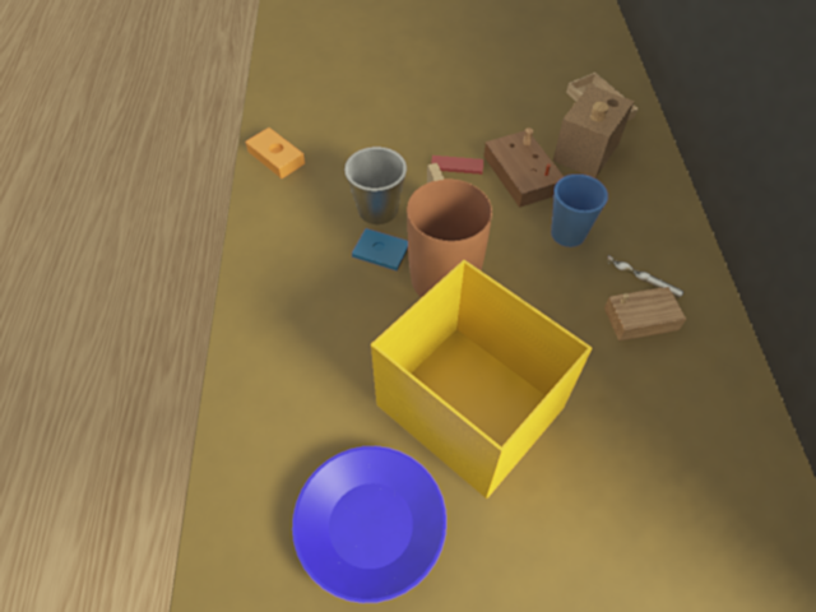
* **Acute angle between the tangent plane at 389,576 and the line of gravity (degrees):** 58 degrees
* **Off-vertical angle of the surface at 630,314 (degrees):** 90 degrees
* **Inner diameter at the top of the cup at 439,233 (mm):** 93 mm
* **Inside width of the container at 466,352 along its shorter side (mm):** 135 mm
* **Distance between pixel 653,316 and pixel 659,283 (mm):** 66 mm
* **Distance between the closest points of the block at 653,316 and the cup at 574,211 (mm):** 98 mm
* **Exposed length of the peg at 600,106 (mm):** 17 mm
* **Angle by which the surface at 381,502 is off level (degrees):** 0 degrees
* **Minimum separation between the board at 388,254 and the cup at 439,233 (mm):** 17 mm
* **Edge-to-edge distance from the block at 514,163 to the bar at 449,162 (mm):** 7 mm
